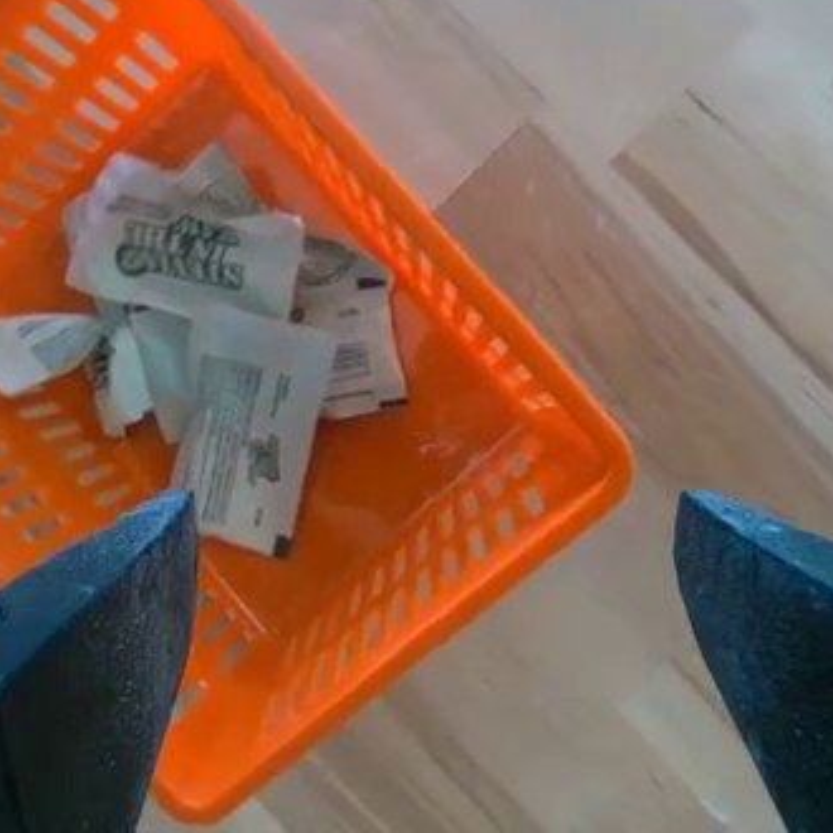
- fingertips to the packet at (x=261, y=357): 95 millimeters
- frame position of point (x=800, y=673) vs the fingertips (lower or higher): lower
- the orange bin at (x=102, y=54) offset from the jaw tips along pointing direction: 105 millimeters
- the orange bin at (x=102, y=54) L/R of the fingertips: left
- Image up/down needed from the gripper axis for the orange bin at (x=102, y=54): up
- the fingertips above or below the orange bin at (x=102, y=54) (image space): below
